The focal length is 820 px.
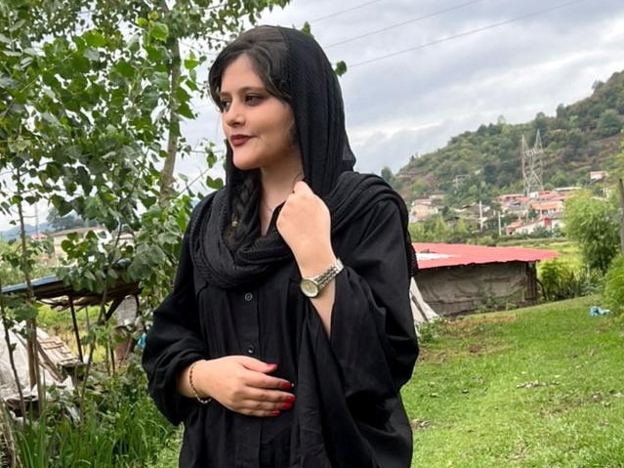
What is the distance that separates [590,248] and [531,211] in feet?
117

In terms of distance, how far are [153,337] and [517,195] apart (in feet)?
200

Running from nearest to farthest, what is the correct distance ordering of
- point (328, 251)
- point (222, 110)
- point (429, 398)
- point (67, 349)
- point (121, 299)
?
point (328, 251) → point (222, 110) → point (121, 299) → point (429, 398) → point (67, 349)

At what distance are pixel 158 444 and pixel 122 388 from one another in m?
0.48

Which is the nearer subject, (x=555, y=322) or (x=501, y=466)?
(x=501, y=466)

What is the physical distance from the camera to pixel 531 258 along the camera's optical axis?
867 inches

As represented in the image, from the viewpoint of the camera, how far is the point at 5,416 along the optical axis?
4.67 meters

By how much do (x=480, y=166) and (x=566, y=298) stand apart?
132 feet

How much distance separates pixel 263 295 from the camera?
142cm

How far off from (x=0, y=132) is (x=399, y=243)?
11.3 feet

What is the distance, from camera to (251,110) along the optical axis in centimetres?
144

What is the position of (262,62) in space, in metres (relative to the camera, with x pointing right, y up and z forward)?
(-0.09, 0.30, 1.43)

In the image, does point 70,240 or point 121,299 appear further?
point 121,299

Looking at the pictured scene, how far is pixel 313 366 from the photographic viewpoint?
52.3 inches

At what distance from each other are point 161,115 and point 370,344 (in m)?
3.52

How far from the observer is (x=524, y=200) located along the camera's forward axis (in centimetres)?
5861

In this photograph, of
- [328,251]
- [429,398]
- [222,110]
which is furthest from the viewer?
[429,398]

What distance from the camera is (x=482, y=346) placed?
12.9 metres

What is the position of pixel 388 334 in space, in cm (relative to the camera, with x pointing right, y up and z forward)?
(12, -16, 134)

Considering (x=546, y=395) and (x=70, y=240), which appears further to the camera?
(x=546, y=395)

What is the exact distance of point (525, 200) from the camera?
191 ft

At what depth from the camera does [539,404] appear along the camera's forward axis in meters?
6.76

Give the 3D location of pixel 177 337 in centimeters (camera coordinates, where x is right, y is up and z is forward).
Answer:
(-26, -20, 156)
